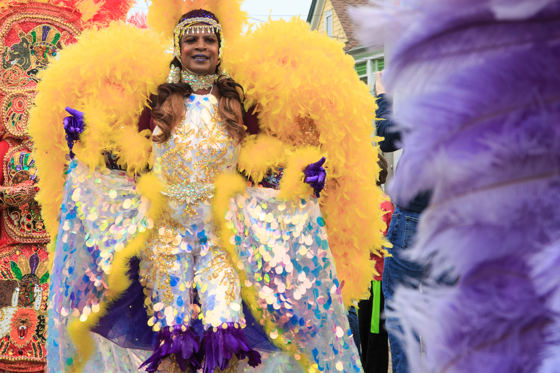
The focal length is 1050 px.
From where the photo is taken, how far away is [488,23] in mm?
1630

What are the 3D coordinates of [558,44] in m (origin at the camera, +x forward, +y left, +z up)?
(1.61, -0.42, 0.22)

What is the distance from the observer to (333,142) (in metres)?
4.87

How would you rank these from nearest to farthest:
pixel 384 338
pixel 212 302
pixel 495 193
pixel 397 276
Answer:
pixel 495 193 < pixel 212 302 < pixel 397 276 < pixel 384 338

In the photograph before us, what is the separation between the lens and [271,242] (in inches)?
183

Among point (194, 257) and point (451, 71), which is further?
point (194, 257)

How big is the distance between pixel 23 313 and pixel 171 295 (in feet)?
9.98

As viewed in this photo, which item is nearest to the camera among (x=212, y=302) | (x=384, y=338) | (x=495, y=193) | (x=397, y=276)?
(x=495, y=193)

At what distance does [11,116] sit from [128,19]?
1.77m

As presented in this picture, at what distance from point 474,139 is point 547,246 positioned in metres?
0.21

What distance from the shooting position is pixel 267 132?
4.86m

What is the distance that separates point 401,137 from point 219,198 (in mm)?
2846

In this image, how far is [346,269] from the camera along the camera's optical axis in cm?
509

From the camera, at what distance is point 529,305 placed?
1.67 metres

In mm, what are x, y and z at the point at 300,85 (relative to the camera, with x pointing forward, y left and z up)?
(4747, -92, 457)

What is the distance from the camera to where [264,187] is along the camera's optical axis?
15.7 feet

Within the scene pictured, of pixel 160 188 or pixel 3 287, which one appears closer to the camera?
pixel 160 188

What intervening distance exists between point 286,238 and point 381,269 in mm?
2618

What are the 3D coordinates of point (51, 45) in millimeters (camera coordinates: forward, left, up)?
(7505, 1646, 1014)

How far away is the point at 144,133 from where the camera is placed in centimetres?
480

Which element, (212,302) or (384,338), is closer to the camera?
(212,302)

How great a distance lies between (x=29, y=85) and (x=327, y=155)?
10.9 ft

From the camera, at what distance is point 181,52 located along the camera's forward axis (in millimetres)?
4821
